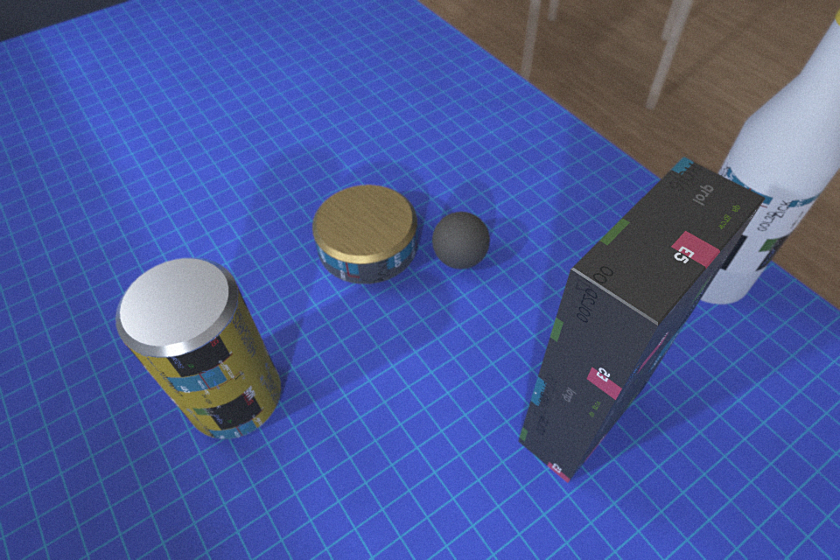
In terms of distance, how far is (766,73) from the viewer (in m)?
1.815

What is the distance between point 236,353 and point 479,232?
20.6cm

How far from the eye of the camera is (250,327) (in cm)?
34.8

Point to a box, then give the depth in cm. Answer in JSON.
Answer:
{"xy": [630, 309], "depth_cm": 23.0}

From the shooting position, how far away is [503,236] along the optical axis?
0.503 metres

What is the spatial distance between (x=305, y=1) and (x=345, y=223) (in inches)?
16.49

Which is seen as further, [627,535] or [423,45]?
[423,45]

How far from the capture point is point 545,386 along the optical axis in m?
0.319

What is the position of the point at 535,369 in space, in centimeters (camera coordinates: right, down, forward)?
(8.4, 6.5, 42.7)

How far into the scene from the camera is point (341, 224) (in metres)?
0.468

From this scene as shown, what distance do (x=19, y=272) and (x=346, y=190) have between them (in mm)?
282

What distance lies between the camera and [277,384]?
1.338ft

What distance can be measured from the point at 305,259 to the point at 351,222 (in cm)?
5.5

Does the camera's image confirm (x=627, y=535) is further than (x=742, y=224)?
Yes

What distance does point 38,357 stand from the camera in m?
0.442

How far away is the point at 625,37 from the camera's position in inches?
76.69

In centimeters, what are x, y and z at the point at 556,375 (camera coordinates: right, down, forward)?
(7.1, 4.9, 30.3)

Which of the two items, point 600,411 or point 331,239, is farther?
point 331,239
